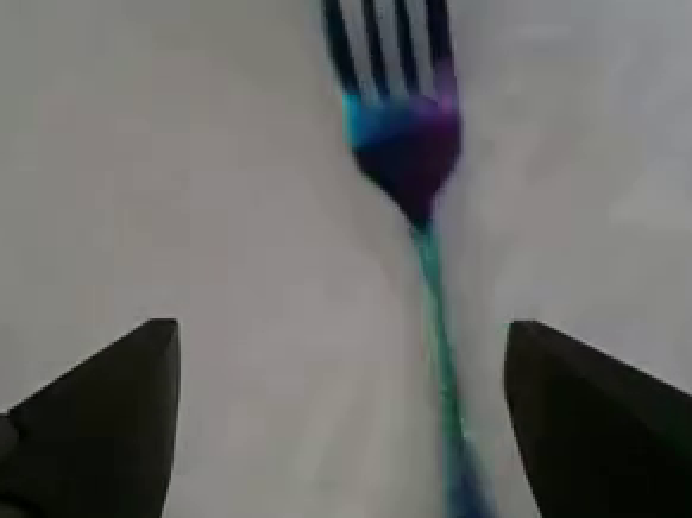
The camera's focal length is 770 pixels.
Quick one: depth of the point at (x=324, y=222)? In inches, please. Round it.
7

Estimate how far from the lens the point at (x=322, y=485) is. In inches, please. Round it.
9

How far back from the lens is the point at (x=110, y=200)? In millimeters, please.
185

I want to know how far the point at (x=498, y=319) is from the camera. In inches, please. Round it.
8

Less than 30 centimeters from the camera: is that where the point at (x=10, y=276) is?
yes

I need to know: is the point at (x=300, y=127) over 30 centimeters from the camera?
no

